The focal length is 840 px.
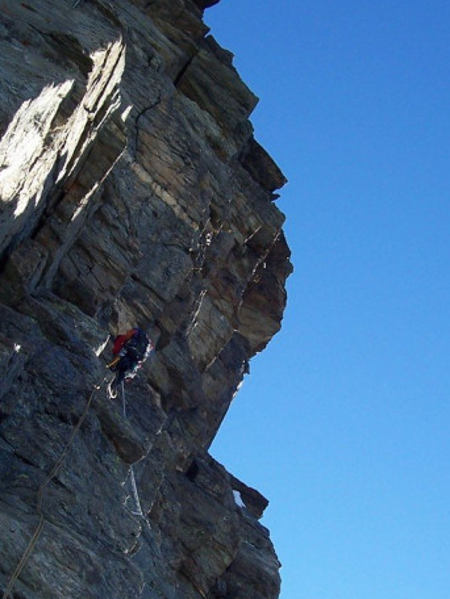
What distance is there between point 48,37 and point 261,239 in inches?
797

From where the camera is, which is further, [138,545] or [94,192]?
[94,192]

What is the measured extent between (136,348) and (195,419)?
11321 mm

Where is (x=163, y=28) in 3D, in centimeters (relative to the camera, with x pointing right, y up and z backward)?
(-286, 1257, -3965)

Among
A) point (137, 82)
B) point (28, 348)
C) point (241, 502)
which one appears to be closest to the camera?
point (28, 348)

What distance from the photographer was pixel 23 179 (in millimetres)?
20124

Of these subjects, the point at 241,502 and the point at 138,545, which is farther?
the point at 241,502

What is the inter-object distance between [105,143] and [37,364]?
8.55 meters

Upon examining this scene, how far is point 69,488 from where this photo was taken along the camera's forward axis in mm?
19016

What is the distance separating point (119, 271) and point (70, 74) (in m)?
8.31

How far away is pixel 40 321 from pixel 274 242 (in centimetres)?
2139

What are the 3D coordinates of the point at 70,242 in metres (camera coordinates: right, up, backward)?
(-4.85, 1.79, -26.23)

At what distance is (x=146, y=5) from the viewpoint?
4046 cm

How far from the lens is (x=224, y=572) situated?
32.6m

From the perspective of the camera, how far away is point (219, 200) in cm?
3593

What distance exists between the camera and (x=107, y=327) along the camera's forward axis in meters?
28.7

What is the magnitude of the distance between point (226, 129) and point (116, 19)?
7608 mm

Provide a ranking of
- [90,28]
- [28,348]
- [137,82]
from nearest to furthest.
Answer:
1. [28,348]
2. [90,28]
3. [137,82]

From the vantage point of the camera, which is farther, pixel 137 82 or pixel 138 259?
pixel 137 82

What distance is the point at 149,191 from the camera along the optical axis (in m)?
32.3

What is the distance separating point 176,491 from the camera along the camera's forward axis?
32990mm

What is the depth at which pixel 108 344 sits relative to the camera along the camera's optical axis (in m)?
28.4

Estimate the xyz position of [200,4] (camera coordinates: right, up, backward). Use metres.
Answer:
(-1.29, 15.18, -44.21)
